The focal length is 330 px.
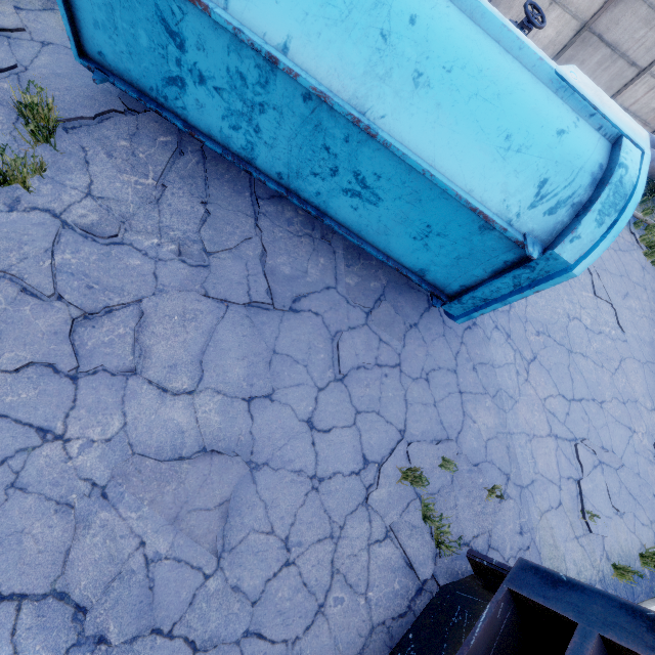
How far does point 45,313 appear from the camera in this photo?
307cm

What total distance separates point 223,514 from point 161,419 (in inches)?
42.6

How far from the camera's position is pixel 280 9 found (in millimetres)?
2617

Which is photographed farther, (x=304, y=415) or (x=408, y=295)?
(x=408, y=295)

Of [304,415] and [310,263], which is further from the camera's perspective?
[310,263]

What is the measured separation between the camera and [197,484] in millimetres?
3035

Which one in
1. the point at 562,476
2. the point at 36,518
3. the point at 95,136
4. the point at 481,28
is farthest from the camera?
the point at 562,476

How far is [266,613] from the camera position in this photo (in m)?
2.99

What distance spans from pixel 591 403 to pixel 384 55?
6631mm

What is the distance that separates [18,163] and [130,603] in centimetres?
420

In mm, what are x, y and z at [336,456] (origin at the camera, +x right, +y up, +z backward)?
(100, -1491, -3771)

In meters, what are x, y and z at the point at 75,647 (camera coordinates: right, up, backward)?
(-1.89, -2.40, -2.45)

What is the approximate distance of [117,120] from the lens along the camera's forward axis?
414cm

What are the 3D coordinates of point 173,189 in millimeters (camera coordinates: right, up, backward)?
(-1914, 1711, -4070)

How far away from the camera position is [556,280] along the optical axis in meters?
3.38

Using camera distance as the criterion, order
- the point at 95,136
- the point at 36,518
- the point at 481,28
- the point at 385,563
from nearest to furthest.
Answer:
the point at 36,518
the point at 481,28
the point at 385,563
the point at 95,136

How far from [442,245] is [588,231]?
133 centimetres

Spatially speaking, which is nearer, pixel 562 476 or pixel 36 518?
pixel 36 518

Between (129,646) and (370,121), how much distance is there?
4.76 meters

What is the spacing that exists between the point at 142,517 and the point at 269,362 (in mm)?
1848

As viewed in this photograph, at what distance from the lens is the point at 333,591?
3.27m

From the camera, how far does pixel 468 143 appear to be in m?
2.94

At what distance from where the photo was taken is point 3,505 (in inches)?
101
